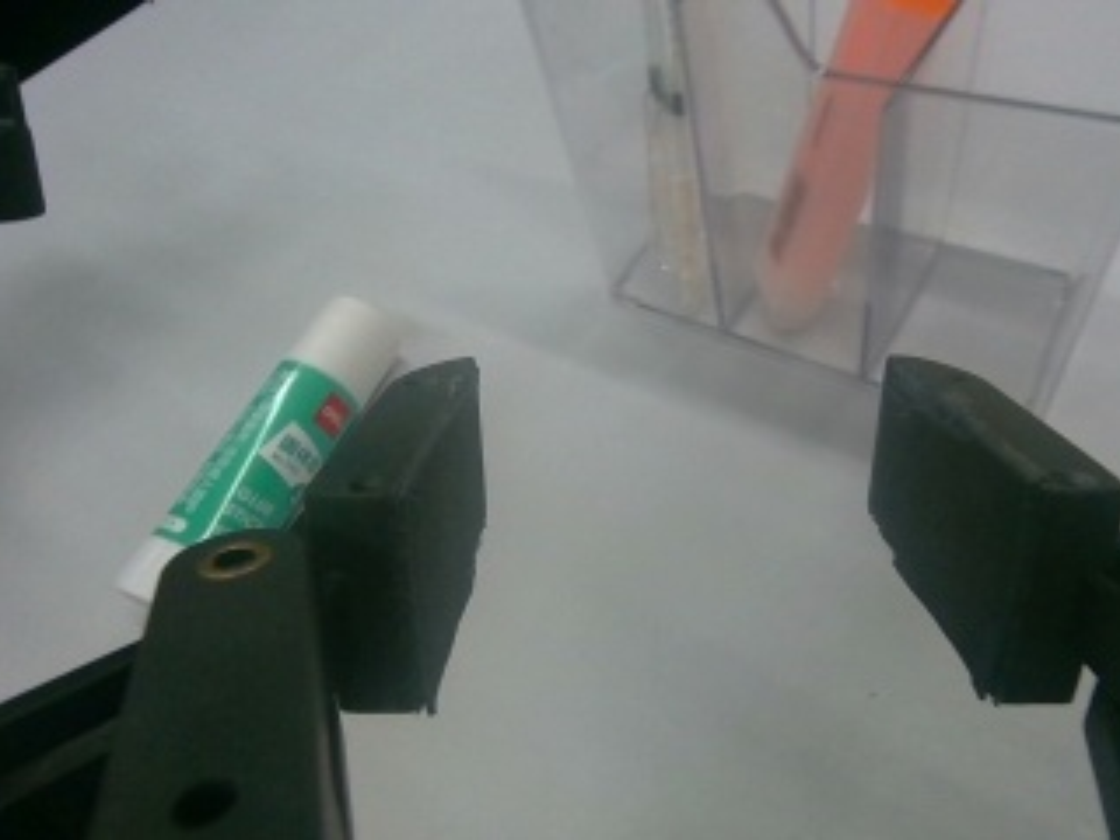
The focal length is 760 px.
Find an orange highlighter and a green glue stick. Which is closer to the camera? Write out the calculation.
Orange highlighter: pixel (810, 204), depth ≈ 16.4 cm
Green glue stick: pixel (264, 463), depth ≈ 19.5 cm
Depths: 16.4 < 19.5
Answer: orange highlighter
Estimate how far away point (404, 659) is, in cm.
7.4
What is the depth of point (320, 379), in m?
0.208
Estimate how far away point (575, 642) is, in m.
0.174
